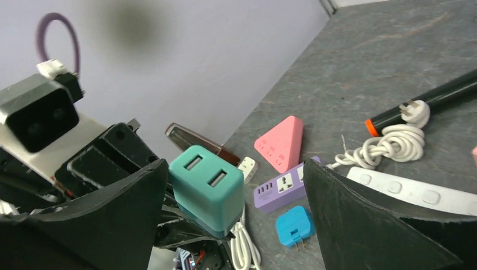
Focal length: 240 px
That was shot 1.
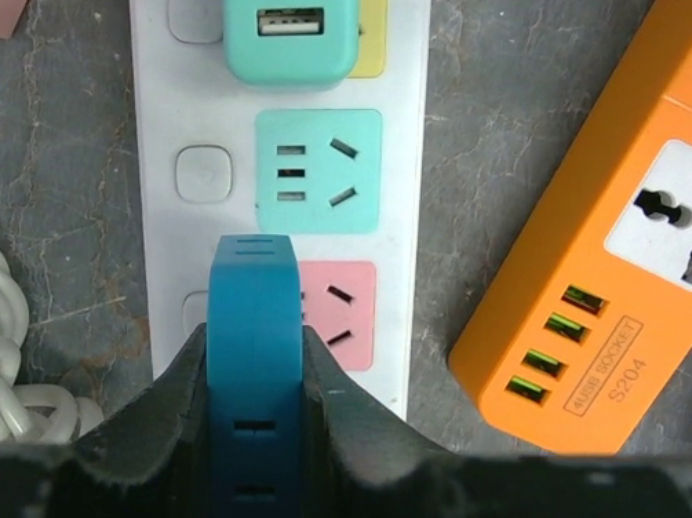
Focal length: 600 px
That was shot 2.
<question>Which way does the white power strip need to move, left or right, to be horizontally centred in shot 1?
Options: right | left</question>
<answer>left</answer>
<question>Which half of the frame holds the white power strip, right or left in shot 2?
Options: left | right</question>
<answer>left</answer>
